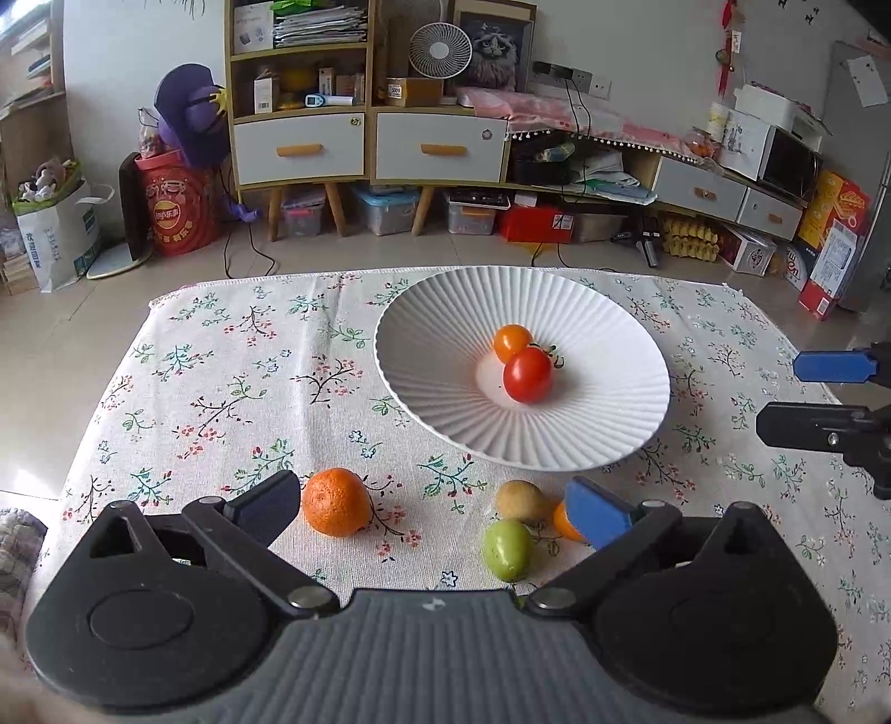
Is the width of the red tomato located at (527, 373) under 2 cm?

no

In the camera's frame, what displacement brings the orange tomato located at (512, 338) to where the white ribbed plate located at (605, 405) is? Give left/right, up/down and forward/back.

6.0 cm right, 4.8 cm down and 3.1 cm back

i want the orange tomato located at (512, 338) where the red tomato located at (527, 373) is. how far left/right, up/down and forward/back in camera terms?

0.4 cm right, 2.6 cm down and 3.0 cm back

